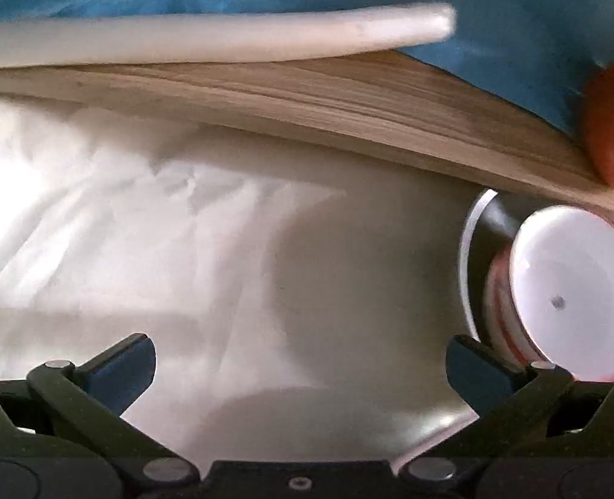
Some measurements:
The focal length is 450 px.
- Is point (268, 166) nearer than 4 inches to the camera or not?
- No.
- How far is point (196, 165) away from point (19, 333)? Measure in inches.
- 4.6 inches.
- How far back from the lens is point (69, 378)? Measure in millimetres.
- 94 millimetres.
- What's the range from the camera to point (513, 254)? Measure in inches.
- 6.9 inches.
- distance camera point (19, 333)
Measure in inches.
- 6.6 inches.
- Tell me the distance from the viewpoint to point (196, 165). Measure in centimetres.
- 21.3 centimetres.
